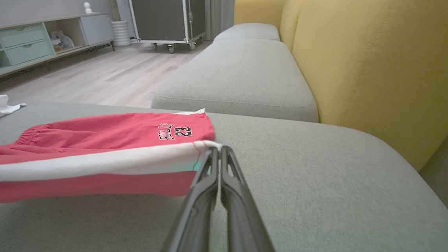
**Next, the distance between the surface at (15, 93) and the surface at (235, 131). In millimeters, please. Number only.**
2141

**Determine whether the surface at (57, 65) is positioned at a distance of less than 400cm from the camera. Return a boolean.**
True

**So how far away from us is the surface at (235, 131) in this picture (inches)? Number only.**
15.2

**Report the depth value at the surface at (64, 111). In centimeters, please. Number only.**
46.4

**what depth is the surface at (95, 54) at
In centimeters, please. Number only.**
262.0

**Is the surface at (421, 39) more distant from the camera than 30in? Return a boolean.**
False

